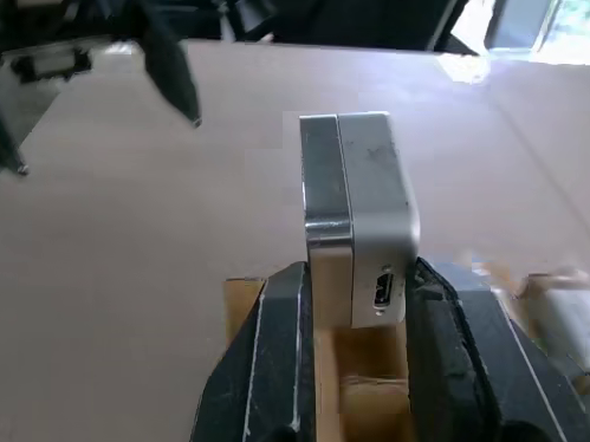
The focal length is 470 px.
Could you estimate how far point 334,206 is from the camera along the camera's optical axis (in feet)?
0.318

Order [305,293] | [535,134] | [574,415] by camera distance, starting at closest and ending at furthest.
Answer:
[574,415], [305,293], [535,134]

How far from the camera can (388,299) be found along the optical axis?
103 mm

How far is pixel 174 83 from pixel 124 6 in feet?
0.124

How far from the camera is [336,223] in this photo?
9.3cm

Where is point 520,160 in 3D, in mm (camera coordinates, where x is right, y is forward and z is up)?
(180, 365, 49)

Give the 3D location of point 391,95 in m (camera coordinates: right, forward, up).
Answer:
(0.092, 0.444, 0.119)

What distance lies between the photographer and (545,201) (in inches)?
12.67

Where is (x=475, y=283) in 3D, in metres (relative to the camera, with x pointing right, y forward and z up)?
(0.031, 0.078, -0.011)

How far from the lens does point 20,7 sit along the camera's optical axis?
0.654 feet

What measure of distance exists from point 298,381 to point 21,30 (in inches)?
8.35

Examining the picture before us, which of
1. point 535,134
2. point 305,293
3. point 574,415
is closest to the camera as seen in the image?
point 574,415

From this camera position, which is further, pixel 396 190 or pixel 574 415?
pixel 396 190

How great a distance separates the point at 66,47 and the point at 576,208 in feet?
1.062

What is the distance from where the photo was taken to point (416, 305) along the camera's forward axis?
8.4 centimetres

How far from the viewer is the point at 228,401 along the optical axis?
0.061m

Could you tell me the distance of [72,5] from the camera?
0.678 feet

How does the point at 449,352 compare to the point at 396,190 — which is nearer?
the point at 449,352

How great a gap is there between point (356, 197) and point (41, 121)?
338 mm

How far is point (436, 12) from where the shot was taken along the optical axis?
90.6 centimetres

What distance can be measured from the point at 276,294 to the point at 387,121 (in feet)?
0.191

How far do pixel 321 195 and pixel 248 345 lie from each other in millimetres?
42

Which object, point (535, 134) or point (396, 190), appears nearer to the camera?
point (396, 190)
